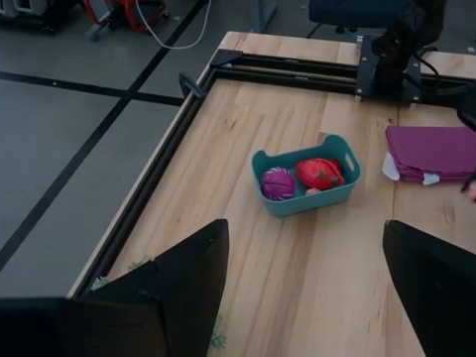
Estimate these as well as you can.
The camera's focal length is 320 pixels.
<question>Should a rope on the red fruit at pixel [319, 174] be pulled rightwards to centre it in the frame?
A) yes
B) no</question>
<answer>B</answer>
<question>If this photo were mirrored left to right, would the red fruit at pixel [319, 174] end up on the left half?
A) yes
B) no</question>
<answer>A</answer>
